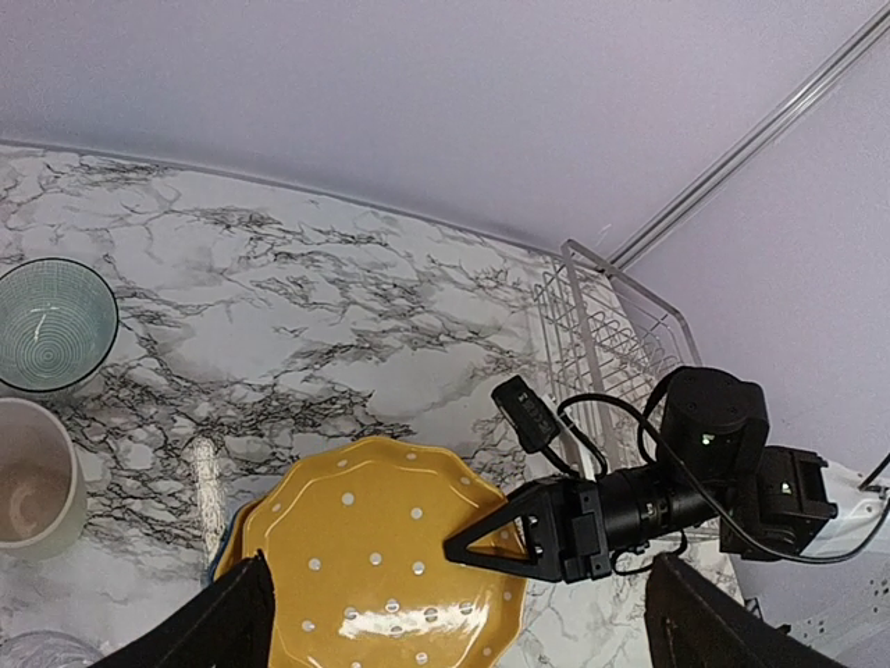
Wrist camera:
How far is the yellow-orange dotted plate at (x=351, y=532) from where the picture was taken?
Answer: 11.4 in
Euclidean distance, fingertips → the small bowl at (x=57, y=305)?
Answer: 14.9 in
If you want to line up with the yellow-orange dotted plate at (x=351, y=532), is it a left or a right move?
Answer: Left
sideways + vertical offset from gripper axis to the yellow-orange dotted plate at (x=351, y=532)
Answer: Left by 2.7 in and down by 5.8 in
